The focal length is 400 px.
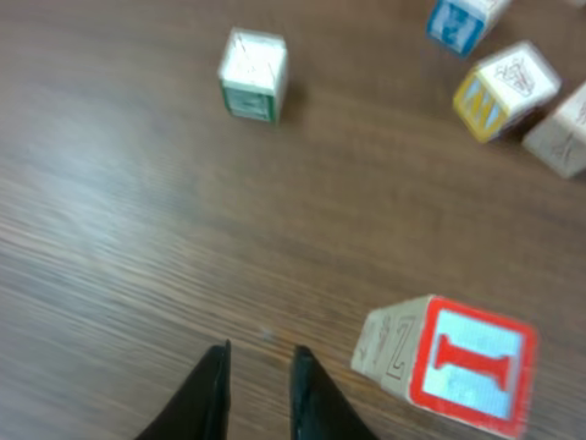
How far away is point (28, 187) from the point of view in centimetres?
21.6

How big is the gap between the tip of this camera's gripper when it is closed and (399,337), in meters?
0.053

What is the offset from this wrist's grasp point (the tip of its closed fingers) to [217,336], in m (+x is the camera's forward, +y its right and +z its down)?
(0.102, -0.030, 0.024)

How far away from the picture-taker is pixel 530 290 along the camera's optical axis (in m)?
0.208

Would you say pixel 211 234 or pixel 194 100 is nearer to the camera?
pixel 211 234

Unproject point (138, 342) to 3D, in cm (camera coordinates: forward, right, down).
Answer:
(19.4, -7.8, 6.2)

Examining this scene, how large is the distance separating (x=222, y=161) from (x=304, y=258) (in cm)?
7.2

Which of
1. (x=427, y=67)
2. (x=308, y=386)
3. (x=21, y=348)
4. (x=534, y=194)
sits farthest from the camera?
(x=427, y=67)

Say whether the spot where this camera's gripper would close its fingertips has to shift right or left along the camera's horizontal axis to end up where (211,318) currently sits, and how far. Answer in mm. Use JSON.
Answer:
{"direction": "left", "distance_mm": 33}

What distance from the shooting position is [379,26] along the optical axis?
25.2 cm

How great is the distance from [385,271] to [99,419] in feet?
0.522

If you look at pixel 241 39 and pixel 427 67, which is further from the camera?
pixel 427 67

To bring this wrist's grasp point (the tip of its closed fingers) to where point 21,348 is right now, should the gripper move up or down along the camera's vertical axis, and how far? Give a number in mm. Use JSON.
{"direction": "down", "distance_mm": 32}

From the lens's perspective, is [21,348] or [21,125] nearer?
[21,348]

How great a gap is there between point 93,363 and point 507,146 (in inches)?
9.83

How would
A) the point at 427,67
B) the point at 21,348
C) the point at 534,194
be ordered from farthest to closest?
the point at 427,67 → the point at 534,194 → the point at 21,348

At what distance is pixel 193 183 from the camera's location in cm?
21.9

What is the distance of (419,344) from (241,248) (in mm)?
118

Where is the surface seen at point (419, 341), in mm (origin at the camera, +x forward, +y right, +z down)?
(111, 34, 33)

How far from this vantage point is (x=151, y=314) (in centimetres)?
19.8

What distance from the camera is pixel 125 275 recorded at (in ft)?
0.667

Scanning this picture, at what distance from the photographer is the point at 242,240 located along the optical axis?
21.1cm

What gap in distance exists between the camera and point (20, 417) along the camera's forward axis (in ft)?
0.598

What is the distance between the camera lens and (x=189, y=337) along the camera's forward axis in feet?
0.643

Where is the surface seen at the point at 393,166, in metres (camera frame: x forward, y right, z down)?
(0.225, 0.055, -0.029)

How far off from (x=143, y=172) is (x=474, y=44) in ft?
0.666

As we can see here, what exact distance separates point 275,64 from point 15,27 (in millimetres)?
186
